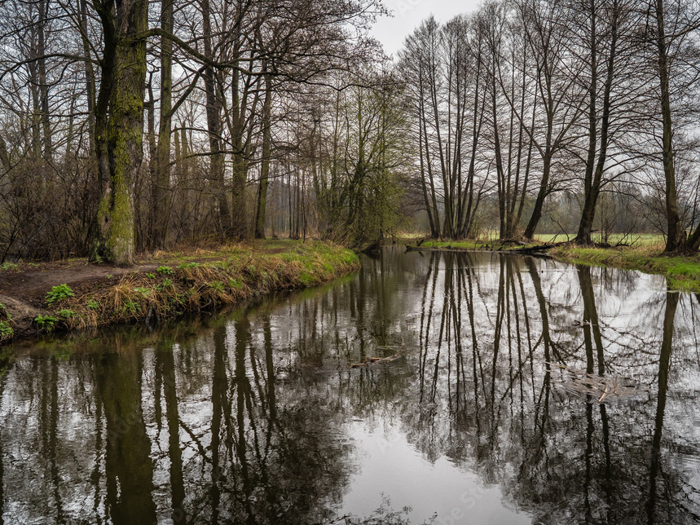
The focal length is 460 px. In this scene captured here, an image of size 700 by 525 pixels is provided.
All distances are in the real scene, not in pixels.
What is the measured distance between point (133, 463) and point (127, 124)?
6701 mm

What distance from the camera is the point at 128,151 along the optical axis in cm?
787

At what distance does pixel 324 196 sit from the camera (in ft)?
60.2

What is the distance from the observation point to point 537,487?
240 centimetres

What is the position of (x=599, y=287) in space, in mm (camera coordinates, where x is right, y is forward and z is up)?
(5465, 9888, -543)

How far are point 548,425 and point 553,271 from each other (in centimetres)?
1158

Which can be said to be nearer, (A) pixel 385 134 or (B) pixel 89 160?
(B) pixel 89 160

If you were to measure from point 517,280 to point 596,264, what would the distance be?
5.63 m

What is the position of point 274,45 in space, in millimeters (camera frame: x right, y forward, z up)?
(-1238, 7495, 3550)

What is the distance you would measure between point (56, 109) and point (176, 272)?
5.09 meters

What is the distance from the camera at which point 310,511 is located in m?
2.26

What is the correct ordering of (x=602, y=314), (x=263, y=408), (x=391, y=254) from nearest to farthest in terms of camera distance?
(x=263, y=408) < (x=602, y=314) < (x=391, y=254)

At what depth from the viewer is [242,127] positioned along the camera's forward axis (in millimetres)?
13687

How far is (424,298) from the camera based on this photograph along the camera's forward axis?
29.5 feet

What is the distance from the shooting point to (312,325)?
6.64 metres

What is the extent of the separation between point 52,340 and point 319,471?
4.75 meters

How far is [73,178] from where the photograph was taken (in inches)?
333

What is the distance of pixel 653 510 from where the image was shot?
7.07ft

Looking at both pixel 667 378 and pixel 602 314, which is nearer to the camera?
pixel 667 378

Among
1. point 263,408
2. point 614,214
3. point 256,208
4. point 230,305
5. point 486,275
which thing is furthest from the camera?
point 614,214

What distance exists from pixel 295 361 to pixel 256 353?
0.56 metres

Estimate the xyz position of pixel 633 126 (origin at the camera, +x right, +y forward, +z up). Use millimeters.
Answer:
(9678, 15395, 4635)

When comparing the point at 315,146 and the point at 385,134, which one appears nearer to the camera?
the point at 315,146
